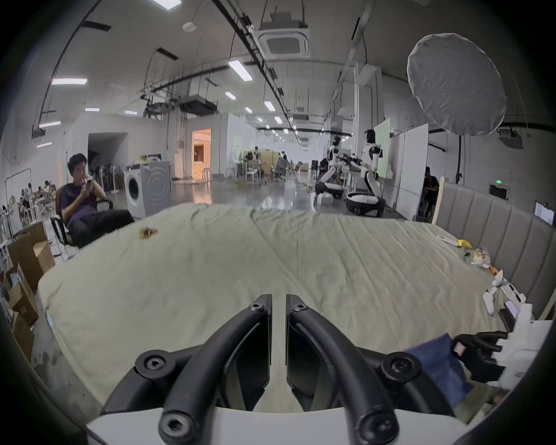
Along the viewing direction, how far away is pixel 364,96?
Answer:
Looks like 4493 millimetres.
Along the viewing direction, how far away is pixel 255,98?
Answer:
Looks like 6105 millimetres.
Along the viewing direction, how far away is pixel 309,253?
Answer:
Looks like 564 millimetres.
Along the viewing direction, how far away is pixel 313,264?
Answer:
Looks like 501 millimetres.
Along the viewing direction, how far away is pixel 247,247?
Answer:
Looks like 580 millimetres.
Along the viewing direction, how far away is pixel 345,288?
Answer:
Looks like 394 millimetres.
